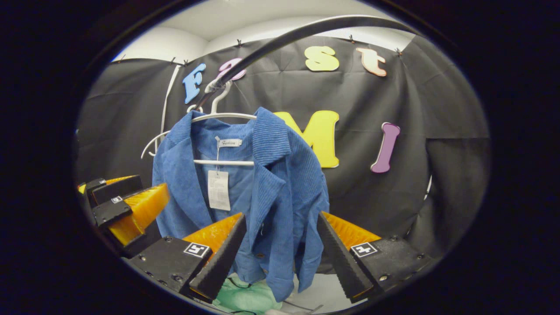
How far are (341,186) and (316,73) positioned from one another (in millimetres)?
719

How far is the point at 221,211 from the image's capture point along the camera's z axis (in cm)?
27.0

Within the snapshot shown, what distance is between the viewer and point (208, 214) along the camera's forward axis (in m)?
0.248

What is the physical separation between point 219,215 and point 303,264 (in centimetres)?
24.8

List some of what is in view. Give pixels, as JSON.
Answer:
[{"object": "green hamper", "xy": [245, 297]}]

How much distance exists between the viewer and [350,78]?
0.584 m

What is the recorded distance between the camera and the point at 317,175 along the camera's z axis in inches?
8.92

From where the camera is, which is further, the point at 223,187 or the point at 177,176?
the point at 223,187

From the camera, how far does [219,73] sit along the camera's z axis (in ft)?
2.293

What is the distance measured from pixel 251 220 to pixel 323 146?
0.522 meters

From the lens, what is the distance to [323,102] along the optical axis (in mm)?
632

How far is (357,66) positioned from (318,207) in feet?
2.964

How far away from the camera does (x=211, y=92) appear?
0.243m

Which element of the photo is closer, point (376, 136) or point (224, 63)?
point (376, 136)

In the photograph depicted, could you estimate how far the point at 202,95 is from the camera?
2.418ft

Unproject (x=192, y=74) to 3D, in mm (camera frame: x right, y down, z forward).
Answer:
(-698, -776, 713)

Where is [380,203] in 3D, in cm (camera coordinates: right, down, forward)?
(59.5, 28.6, 64.3)

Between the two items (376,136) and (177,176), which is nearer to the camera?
(177,176)
